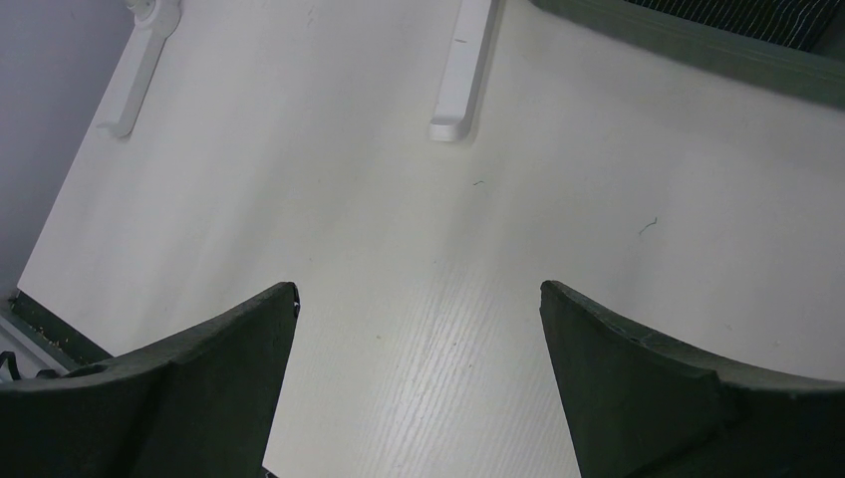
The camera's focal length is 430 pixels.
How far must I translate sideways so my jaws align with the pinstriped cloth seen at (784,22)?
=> My estimate is 0.237 metres right.
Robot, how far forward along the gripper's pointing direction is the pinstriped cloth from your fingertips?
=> 0.203 metres more.
